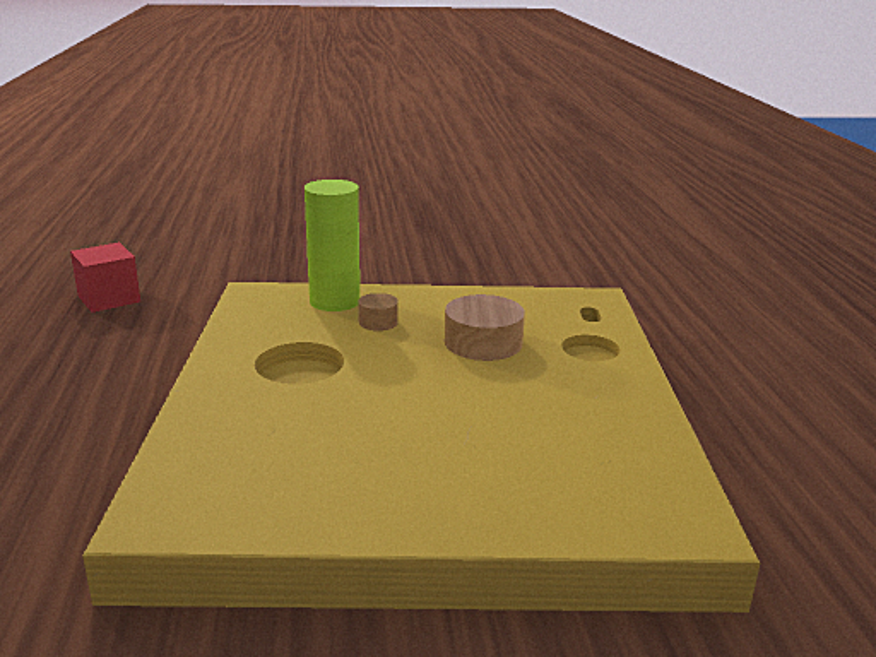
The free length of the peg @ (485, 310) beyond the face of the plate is 13 mm.
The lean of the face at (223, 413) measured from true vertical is 90°.
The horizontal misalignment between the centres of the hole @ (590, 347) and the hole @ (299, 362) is 107 mm.
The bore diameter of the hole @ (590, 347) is 22 mm.
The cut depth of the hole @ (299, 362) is 8 mm.
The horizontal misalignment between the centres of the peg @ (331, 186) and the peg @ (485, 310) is 69 mm.
